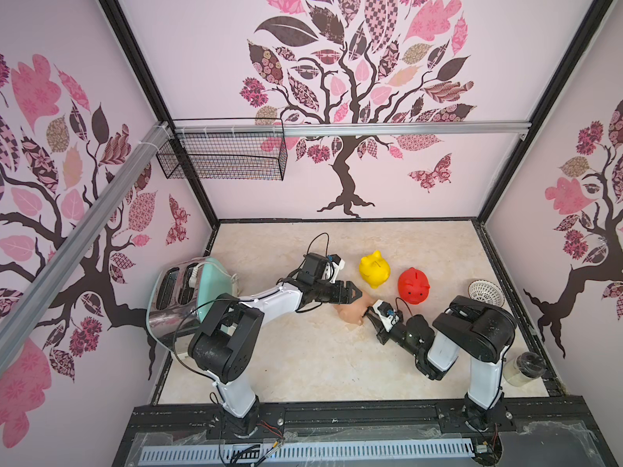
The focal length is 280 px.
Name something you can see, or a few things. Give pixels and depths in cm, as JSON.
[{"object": "pink piggy bank", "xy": [353, 312], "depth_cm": 86.3}, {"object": "mint green chrome toaster", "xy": [182, 292], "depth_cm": 79.8}, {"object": "black base rail", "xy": [549, 432], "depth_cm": 73.7}, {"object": "clear jar black lid", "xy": [528, 366], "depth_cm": 74.1}, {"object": "red piggy bank", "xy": [413, 285], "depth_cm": 91.7}, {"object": "yellow piggy bank", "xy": [375, 270], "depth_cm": 97.6}]
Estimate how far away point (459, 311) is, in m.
0.61
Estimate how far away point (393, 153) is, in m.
1.06
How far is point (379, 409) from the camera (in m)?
0.78
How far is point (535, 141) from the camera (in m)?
0.96
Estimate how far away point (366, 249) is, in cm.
113.8
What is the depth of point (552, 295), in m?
0.86
